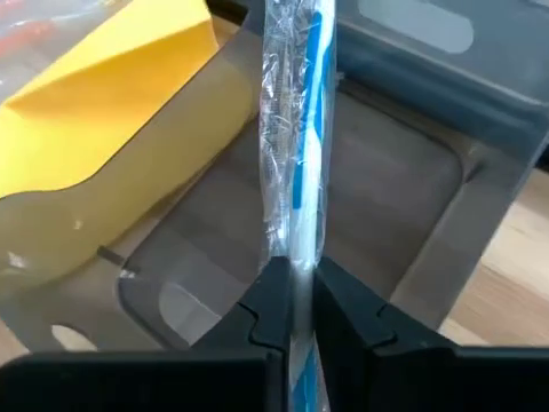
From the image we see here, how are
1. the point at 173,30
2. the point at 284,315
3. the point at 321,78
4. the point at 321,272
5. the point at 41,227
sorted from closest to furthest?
the point at 284,315 < the point at 321,272 < the point at 321,78 < the point at 41,227 < the point at 173,30

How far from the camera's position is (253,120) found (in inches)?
8.72

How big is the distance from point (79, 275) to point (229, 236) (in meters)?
0.082

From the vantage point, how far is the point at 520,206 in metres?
0.183

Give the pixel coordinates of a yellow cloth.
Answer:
[92, 103]

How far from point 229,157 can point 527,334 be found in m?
0.169

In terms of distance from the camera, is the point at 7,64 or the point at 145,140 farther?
the point at 7,64

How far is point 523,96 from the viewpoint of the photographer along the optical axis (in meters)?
0.165

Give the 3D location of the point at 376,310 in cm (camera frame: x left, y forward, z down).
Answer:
(-1.9, 7.0, 2.0)

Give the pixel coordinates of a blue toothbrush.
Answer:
(299, 126)

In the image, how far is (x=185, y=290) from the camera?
185mm

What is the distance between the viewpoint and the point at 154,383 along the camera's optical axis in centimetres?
3.4

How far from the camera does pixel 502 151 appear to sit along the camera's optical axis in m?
0.190

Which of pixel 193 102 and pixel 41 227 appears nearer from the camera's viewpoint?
pixel 41 227

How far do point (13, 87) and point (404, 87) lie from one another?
258mm

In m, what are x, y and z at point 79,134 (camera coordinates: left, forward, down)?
(0.116, 0.216, -0.042)

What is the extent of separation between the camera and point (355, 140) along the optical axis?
211 mm

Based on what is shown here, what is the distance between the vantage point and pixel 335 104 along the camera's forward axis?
0.727 ft

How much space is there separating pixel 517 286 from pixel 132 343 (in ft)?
0.599
